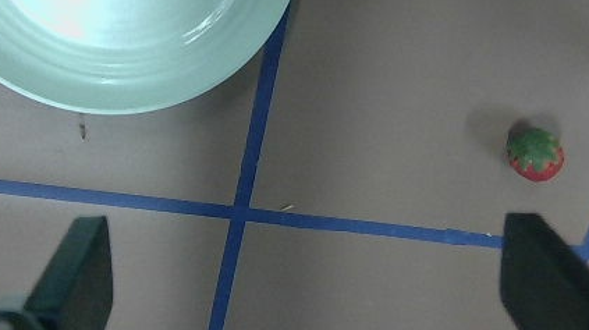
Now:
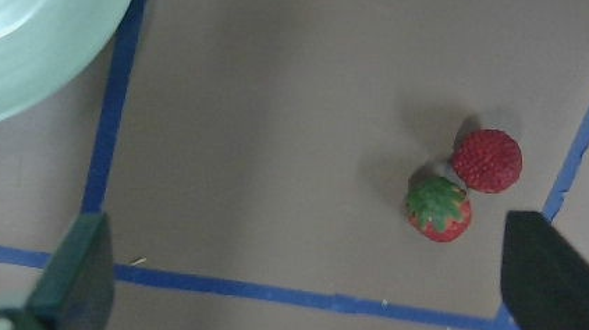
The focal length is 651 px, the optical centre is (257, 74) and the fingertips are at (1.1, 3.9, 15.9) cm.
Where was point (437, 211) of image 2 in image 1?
[537, 155]
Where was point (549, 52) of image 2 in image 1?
out of view
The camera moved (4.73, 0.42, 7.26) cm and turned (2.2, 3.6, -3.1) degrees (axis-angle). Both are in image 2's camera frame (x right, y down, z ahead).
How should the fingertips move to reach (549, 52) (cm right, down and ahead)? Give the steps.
Match in image 1: out of view, so can't triangulate
Depth ≈ 31.8 cm
Right of the camera = (x - centre x) × depth / focal length = (549 - 257) × 31.8 / 651 = 14.3 cm
Down from the camera = (y - centre y) × depth / focal length = (52 - 74) × 31.8 / 651 = -1.1 cm
Offset = (right, down, depth) - fingertips = (14.3, -1.1, 31.8) - (1.1, 3.9, 15.9) = (13.2, -5.0, 15.9) cm
Between the fingers? no
